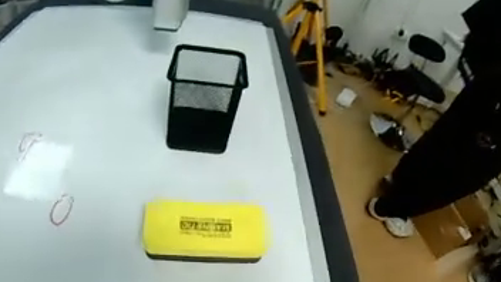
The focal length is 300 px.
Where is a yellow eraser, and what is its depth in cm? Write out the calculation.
Location: (182, 230)
Opposite edges: (144, 229), (265, 233)
Size in the image = √((265 − 144)² + (233 − 229)²) = 121 px
True size ≈ 10.8 cm
Distance from the camera = focal length × true size / size in the image = 300 × 10.8 / 121 = 26.8 cm
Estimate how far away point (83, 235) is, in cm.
23.2
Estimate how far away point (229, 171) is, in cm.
33.0
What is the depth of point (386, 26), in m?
2.42
